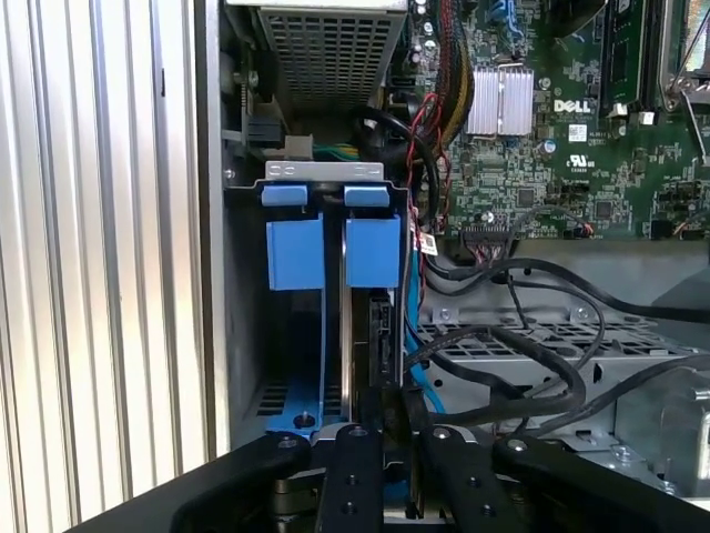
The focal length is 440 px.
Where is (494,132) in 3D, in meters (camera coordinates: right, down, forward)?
(0.094, -0.094, 0.295)

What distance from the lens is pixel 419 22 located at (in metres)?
0.28

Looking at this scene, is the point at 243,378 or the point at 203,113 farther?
the point at 243,378

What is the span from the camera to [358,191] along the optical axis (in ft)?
0.53

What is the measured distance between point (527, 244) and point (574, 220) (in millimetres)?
35

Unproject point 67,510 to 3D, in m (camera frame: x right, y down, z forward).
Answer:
(-0.215, 0.178, 0.326)

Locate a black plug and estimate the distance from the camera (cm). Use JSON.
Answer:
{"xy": [383, 334], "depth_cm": 17.7}

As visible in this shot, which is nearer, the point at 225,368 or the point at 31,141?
the point at 225,368

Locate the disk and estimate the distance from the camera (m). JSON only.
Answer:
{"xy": [355, 355], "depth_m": 0.178}

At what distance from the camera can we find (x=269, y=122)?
177 millimetres

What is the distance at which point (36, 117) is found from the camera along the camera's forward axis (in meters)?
0.30

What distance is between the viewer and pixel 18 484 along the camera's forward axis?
322 millimetres

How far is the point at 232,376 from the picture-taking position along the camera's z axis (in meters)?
0.18

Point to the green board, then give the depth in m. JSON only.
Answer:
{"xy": [555, 146], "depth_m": 0.299}

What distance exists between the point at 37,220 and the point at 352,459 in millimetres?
317

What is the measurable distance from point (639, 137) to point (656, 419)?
0.20m

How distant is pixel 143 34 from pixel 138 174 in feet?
0.32

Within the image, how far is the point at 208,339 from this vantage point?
15.9 centimetres

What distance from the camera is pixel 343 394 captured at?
184 mm
